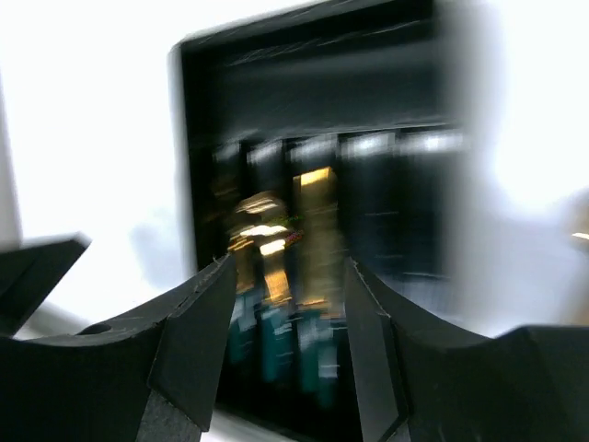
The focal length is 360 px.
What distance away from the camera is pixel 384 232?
27.5 centimetres

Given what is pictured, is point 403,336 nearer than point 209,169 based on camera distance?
Yes

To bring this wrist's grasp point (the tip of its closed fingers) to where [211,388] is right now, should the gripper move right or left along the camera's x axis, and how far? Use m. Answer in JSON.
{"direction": "left", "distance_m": 0.023}

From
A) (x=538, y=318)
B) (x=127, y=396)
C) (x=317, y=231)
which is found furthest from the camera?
(x=317, y=231)

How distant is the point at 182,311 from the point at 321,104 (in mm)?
231

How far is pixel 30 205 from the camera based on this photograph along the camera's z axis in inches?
20.66

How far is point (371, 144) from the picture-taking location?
10.66 inches

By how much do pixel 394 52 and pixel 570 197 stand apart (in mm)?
149

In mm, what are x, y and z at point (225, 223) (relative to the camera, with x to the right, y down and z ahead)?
(-71, 5, 334)

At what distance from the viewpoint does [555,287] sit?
9.25 inches

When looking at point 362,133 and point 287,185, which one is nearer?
point 362,133

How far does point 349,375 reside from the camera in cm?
30.9

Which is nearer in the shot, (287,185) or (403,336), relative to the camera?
(403,336)

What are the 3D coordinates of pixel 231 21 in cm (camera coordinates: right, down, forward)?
(-6.3, -17.3, 31.5)

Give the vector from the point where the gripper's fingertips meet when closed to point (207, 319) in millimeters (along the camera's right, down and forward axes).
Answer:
(-22, 11, -43)

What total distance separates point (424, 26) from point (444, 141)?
0.257 feet

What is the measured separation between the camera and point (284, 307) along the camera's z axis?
32.7 cm

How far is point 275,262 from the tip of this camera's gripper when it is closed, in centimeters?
17.6

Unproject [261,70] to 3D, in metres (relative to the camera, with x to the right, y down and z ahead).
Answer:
(-0.035, -0.125, 0.304)

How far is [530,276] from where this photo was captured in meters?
0.241

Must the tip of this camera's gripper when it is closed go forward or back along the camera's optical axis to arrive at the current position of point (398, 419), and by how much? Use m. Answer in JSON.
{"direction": "back", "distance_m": 0.081}

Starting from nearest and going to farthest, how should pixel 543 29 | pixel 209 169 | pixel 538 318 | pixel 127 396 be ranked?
pixel 127 396 → pixel 543 29 → pixel 538 318 → pixel 209 169

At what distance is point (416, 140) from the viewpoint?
257 millimetres

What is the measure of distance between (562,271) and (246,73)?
0.923ft

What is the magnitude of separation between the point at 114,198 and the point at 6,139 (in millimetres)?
245

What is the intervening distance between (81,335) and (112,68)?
0.411 metres

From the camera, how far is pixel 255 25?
249 mm
